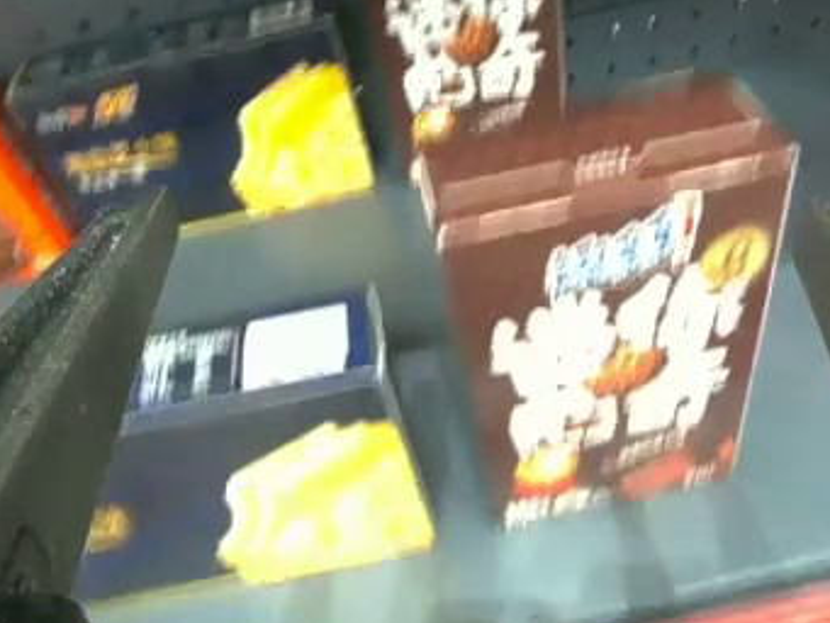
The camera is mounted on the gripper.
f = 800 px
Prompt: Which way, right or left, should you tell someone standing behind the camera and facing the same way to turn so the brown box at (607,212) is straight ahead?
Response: right

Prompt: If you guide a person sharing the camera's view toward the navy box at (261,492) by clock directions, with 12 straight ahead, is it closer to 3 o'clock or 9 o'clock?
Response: 9 o'clock

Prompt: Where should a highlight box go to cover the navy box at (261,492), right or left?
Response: left

